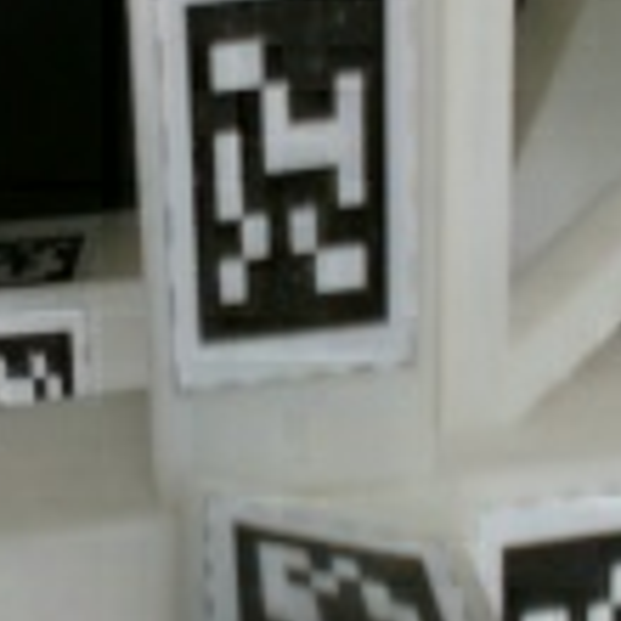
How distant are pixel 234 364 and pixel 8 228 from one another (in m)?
0.106

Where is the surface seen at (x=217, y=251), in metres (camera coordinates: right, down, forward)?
(-0.010, -0.003, 0.091)

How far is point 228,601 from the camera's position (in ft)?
0.255

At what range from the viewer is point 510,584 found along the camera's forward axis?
9.8 centimetres

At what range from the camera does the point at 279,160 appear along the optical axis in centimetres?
9.0

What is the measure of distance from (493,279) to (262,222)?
0.085 ft

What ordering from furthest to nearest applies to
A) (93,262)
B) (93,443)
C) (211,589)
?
(93,262) > (93,443) > (211,589)

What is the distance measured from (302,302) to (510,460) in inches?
0.99

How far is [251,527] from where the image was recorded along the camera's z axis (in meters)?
0.089

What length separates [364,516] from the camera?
9.6 centimetres

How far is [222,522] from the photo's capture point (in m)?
0.089

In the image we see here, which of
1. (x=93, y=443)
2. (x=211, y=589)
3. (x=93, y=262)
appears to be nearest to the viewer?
(x=211, y=589)

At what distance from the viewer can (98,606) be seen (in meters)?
0.095

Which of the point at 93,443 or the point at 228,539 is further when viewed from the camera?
the point at 93,443

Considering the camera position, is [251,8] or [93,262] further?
[93,262]

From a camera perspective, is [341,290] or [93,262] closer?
[341,290]

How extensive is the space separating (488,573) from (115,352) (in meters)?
0.085

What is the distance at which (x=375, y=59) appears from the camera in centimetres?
9.0

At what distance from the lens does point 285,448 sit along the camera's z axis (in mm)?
94

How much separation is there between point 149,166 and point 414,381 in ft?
0.100

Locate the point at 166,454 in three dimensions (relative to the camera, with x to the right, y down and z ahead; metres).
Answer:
(-0.015, 0.009, 0.094)

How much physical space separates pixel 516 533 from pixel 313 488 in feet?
0.072

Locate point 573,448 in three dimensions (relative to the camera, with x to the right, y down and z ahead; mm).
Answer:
(28, 9, 99)
